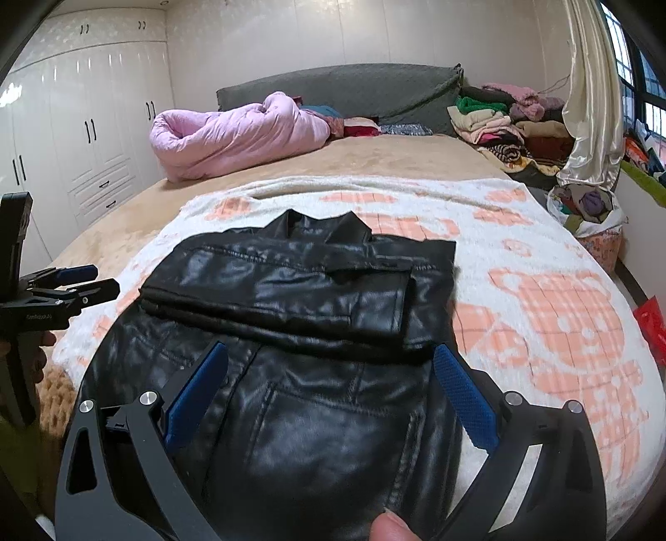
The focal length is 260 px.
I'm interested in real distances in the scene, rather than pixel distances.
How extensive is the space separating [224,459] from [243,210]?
0.54 m

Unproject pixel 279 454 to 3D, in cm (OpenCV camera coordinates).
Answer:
(-4.2, 14.7, 16.5)

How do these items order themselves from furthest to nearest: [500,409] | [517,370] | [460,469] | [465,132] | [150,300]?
[465,132], [150,300], [517,370], [460,469], [500,409]

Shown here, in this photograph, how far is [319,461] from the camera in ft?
0.53

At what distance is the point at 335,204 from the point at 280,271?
296 mm

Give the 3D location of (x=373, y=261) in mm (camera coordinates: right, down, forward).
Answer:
(49, -14, 299)

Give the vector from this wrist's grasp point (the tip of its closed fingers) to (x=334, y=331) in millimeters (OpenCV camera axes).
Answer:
(1, 19, 107)

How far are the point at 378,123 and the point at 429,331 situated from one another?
195.4 centimetres

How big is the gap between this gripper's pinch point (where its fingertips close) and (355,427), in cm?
10.5

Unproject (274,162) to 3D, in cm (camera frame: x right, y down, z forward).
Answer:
(-26.7, -51.8, 109.3)

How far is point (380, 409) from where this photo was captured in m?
0.19

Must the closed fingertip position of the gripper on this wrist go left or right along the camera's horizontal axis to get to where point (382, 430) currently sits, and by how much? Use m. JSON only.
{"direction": "right", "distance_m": 0.040}

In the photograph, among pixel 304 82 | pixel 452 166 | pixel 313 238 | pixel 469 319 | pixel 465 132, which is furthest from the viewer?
pixel 304 82

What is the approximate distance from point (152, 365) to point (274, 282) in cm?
18.6

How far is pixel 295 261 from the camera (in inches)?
13.02

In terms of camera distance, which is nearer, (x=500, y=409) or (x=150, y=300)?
(x=500, y=409)

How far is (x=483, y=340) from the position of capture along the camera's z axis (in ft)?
0.76

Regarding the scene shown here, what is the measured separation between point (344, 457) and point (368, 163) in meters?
0.94

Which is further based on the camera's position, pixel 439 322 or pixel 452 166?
pixel 452 166

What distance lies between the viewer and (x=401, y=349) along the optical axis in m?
0.22

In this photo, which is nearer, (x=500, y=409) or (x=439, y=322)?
(x=500, y=409)

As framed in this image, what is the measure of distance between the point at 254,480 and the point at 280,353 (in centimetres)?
13.2

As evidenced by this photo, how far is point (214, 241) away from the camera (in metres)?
0.38

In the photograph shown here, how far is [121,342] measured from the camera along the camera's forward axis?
10.04 inches

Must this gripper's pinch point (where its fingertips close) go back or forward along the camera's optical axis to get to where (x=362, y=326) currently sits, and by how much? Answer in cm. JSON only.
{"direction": "forward", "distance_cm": 10.1}

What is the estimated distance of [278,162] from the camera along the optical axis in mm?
1064

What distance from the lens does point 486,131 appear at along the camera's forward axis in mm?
1181
